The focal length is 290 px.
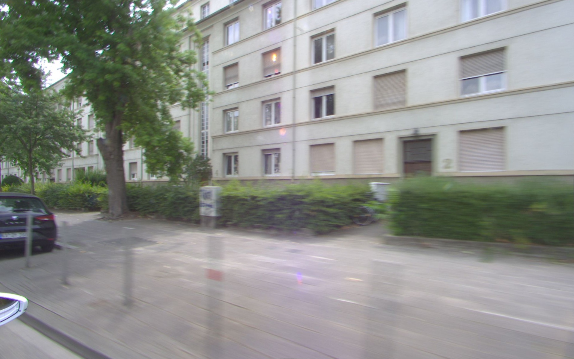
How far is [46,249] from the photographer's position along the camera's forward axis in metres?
7.28

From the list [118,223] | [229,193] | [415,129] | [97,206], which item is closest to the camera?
[229,193]

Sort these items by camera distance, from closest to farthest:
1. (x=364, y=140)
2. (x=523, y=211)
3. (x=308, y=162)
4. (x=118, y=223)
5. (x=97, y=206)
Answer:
(x=523, y=211) → (x=118, y=223) → (x=364, y=140) → (x=308, y=162) → (x=97, y=206)

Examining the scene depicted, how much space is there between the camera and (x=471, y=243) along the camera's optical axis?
6007mm

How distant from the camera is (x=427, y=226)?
21.3 feet

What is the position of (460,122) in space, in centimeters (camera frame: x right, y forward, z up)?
(725, 1228, 251)

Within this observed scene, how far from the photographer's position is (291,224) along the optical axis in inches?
327

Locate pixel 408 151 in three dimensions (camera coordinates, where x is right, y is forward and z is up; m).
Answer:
(5.78, 13.99, 1.53)

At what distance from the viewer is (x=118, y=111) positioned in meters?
12.1

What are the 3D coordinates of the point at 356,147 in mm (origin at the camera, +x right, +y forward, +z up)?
(3595, 15226, 1870)

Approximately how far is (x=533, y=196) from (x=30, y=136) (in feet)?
88.6

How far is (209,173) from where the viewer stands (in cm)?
1952

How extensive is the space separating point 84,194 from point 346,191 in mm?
16266

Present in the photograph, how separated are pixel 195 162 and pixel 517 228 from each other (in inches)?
657

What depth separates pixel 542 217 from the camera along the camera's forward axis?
5.61 m

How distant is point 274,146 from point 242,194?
30.9ft

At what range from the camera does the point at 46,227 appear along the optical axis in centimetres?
687

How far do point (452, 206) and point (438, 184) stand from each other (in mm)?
532

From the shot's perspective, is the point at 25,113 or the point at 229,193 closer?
the point at 229,193

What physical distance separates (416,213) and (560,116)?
27.5 feet

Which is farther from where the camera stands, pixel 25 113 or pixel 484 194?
pixel 25 113

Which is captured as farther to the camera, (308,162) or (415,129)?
(308,162)

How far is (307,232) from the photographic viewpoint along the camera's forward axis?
8.06 m
